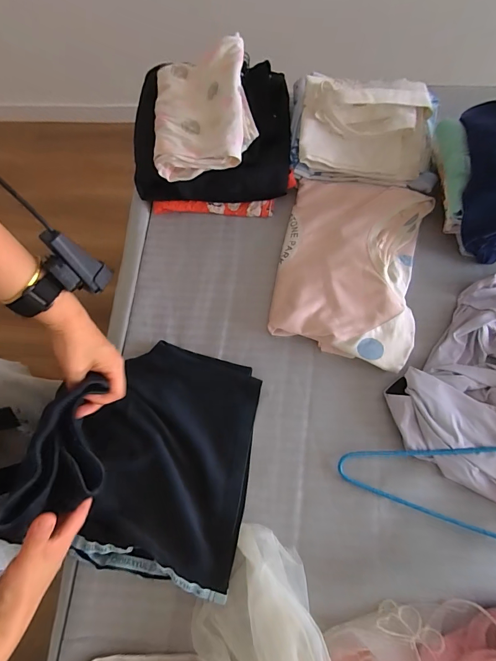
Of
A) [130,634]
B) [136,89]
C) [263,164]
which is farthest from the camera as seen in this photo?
[136,89]

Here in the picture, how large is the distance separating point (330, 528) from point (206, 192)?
1.805 ft

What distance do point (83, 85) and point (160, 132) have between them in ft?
2.519

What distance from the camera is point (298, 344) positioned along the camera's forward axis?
535 millimetres

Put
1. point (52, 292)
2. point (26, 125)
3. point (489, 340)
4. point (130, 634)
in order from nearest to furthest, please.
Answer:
1. point (52, 292)
2. point (130, 634)
3. point (489, 340)
4. point (26, 125)

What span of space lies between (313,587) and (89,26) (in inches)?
38.78

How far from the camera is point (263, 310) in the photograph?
555 mm

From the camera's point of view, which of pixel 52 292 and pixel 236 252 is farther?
pixel 236 252

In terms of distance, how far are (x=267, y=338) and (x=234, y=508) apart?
0.241 m

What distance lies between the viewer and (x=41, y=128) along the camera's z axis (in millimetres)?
1428

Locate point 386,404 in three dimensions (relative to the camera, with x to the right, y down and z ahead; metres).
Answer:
(0.199, 0.106, 0.499)

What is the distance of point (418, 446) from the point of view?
1.541ft

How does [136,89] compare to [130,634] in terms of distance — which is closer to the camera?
[130,634]

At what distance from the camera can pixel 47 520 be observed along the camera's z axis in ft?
1.037

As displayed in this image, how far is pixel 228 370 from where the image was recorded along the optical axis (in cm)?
51.0

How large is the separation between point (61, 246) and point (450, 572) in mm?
576

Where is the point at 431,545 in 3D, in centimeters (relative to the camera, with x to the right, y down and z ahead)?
(23.0, 26.9, 43.5)

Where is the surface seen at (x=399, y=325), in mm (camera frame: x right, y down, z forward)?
(221, -8, 508)

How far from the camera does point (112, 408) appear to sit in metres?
0.497

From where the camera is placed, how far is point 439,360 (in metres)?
0.510

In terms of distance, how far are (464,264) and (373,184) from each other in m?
0.198

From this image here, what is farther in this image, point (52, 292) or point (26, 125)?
point (26, 125)

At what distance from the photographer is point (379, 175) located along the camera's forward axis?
57.8 cm
